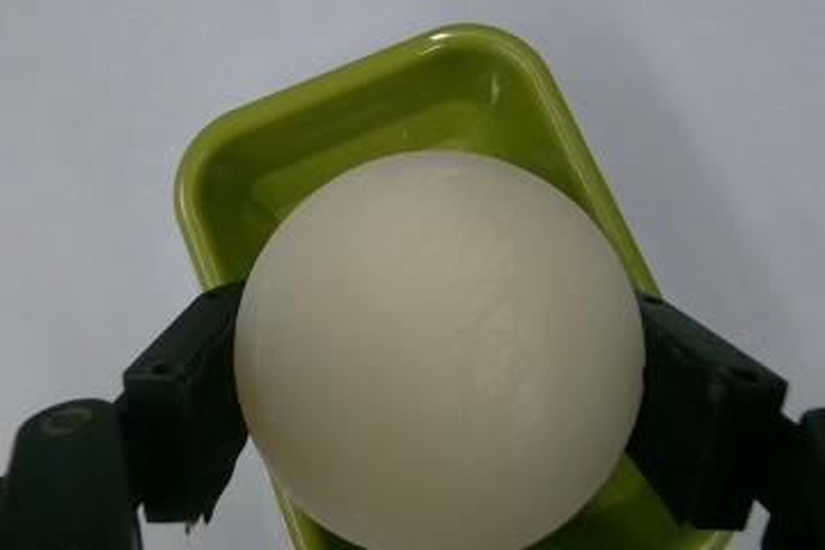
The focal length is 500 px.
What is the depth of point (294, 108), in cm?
11.5
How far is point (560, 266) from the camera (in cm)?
6.9
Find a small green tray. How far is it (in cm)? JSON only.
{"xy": [454, 90], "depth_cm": 12.7}
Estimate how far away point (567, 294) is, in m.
0.069
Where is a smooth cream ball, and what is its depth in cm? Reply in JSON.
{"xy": [441, 354], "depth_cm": 6.9}
